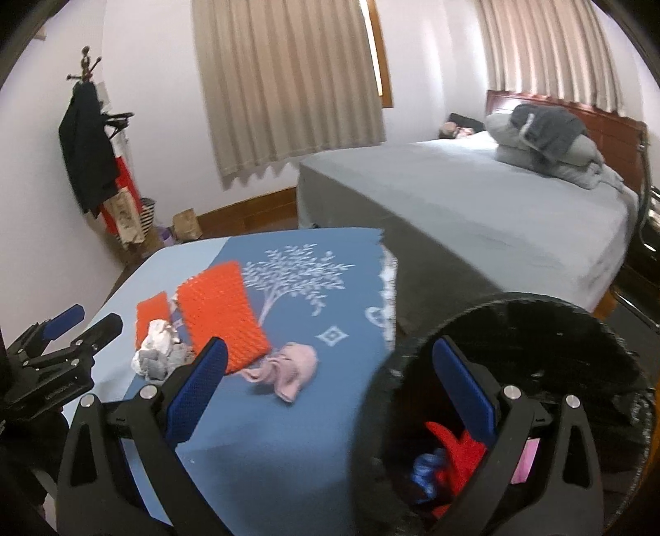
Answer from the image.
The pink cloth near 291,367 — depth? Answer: 0.21 m
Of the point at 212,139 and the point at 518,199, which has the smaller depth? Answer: the point at 518,199
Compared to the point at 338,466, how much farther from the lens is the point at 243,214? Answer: 1.98 m
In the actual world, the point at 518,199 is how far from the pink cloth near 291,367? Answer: 0.84 m
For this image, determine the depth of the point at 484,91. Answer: 1.81 m
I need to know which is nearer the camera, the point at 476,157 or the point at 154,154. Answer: the point at 476,157
